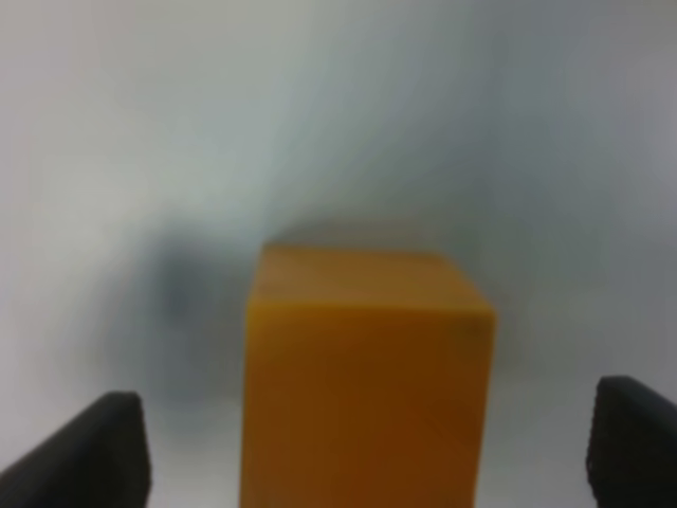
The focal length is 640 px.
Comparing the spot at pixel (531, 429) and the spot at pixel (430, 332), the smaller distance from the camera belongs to the spot at pixel (430, 332).
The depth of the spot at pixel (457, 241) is fifteen centimetres.
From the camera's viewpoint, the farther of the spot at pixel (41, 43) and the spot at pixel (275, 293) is the spot at pixel (41, 43).
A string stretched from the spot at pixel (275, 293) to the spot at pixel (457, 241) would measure six centimetres.
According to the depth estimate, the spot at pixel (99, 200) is fourteen centimetres from the camera.
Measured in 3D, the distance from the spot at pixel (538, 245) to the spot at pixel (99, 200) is ten centimetres.
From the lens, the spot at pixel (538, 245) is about fifteen centimetres away.
